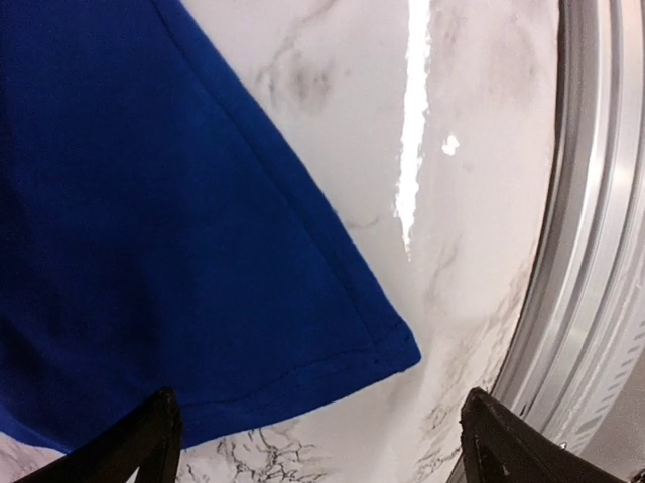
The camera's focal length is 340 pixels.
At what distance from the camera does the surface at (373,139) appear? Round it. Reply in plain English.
I'd say 8 cm.

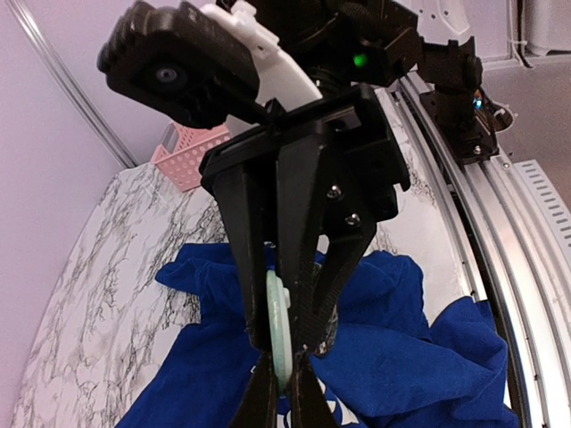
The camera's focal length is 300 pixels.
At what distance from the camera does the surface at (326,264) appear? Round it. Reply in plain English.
I'd say 14 cm.

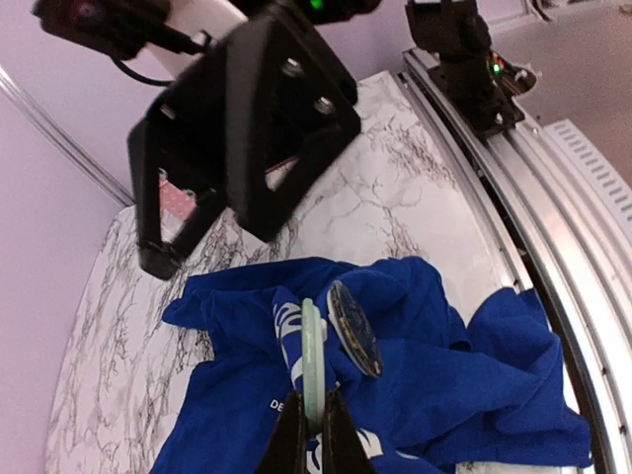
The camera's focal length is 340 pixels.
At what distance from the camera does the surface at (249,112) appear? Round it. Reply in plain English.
I'd say 10 cm.

